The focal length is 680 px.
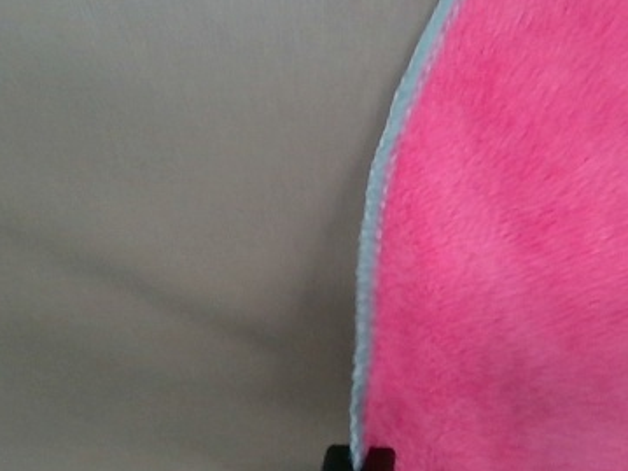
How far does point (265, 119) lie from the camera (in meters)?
0.174

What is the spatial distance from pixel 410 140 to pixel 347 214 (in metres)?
0.025

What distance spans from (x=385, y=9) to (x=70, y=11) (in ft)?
0.256

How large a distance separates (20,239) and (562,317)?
0.143 meters

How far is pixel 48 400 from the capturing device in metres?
0.191

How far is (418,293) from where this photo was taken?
0.556ft

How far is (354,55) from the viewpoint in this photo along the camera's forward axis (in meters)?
0.169

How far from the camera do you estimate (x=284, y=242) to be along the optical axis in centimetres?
17.8

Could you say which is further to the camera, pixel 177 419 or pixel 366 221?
pixel 177 419

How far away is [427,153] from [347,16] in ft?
0.129

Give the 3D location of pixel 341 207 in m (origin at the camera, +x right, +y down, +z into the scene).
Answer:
(0.008, -0.007, 0.175)

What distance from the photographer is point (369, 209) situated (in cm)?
16.8

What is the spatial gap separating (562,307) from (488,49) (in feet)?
0.226

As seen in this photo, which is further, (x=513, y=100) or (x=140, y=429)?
(x=140, y=429)

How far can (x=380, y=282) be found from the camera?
0.167 metres

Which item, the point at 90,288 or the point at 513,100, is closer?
the point at 513,100

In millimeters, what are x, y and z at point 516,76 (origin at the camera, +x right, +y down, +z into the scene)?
(51, -40, 164)

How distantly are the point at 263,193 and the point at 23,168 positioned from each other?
61mm

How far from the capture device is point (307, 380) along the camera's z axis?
182mm

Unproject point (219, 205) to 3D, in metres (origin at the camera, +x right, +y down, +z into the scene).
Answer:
(-0.024, -0.008, 0.179)

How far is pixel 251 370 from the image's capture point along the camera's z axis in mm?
183
